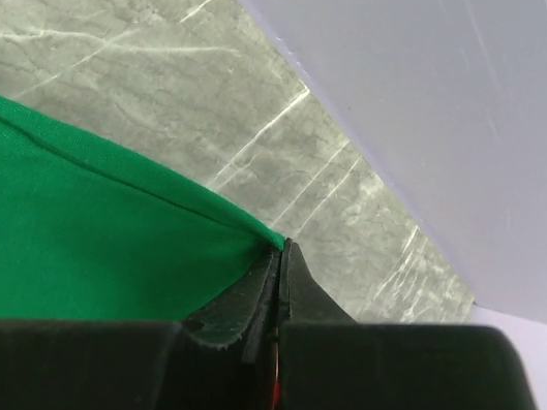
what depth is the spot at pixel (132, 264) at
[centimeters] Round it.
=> It's 17 cm away.
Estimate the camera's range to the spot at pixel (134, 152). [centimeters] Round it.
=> Depth: 17 cm.
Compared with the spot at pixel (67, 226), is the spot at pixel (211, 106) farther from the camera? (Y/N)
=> Y
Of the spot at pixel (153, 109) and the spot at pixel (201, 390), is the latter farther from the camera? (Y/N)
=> N
